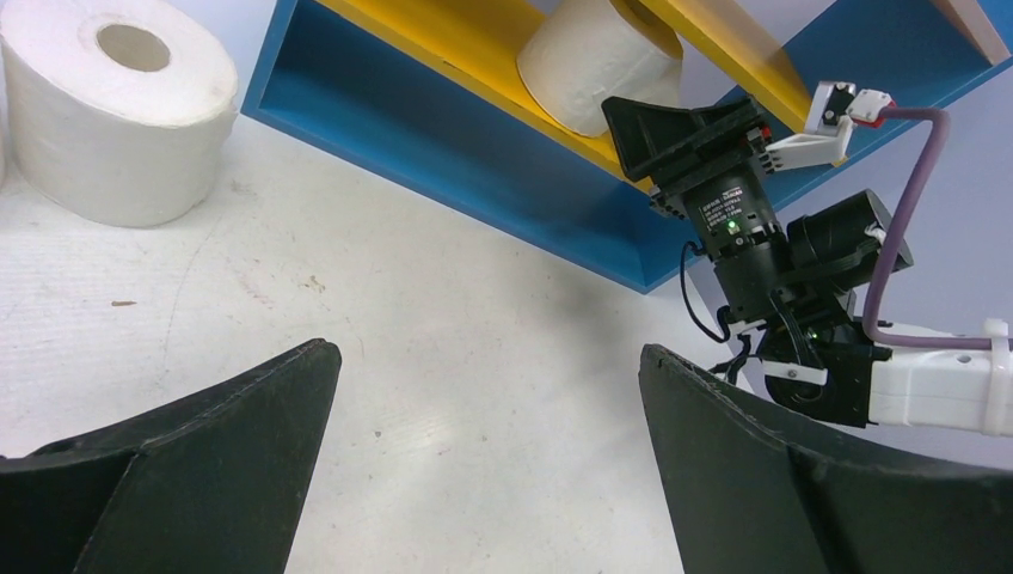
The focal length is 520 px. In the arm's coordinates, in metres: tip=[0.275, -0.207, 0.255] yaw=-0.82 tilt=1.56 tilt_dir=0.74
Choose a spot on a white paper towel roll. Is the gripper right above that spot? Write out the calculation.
White paper towel roll: pixel (121, 74)
Going straight down, the gripper lands at: (254, 526)
Gap right in the picture ≈ -0.159 m
Gap up in the picture ≈ 0.188 m
Picture right, in the arm's axes = (cos(yaw), sin(yaw)) = (cos(-0.82), sin(-0.82)) = (0.682, -0.731)
Picture up, in the arm's axes = (-sin(yaw), cos(yaw)) = (0.731, 0.682)
Move = gap right × picture right + gap up × picture up = -0.159 × (0.682, -0.731) + 0.188 × (0.731, 0.682) = (0.029, 0.244) m
Target = tip + move = (0.275, -0.207) + (0.029, 0.244) = (0.304, 0.037) m
Distance to move = √(0.029² + 0.244²) = 0.246 m
Lined up (within 0.02 m)? 0.246 ≥ 0.02, so no
